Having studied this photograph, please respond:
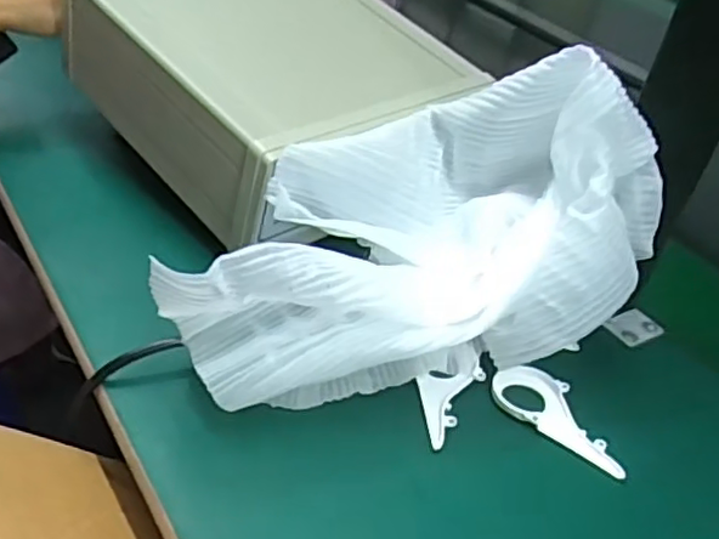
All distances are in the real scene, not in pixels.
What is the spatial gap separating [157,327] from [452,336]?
0.630 ft

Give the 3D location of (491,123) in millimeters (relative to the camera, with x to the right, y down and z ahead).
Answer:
(89, -99, 509)

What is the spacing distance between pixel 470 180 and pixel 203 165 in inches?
7.53

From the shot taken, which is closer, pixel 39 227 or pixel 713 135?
pixel 713 135

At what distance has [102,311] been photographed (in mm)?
489

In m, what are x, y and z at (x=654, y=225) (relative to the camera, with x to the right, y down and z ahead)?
(0.191, -0.029, 0.494)

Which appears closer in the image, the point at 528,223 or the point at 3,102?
the point at 528,223

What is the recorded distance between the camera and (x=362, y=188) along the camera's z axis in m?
0.497

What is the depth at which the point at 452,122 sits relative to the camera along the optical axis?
1.758 ft

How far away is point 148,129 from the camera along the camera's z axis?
0.569 meters

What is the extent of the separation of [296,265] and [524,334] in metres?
0.162

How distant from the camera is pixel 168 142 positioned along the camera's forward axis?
1.816 feet

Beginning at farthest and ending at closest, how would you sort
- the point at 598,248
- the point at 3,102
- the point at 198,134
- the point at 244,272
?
the point at 3,102
the point at 198,134
the point at 598,248
the point at 244,272

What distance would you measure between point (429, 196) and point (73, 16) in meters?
0.320

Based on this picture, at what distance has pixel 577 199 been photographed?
0.463m

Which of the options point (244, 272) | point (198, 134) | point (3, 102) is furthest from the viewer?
point (3, 102)

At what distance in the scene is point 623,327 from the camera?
1.837 feet

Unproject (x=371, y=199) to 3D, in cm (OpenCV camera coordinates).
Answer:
(0.8, -4.7, 50.3)

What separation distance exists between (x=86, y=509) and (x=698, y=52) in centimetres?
44.3

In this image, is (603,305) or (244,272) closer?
(244,272)

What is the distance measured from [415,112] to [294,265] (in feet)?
0.662

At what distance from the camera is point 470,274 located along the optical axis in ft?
1.565

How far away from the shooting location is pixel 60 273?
512 millimetres
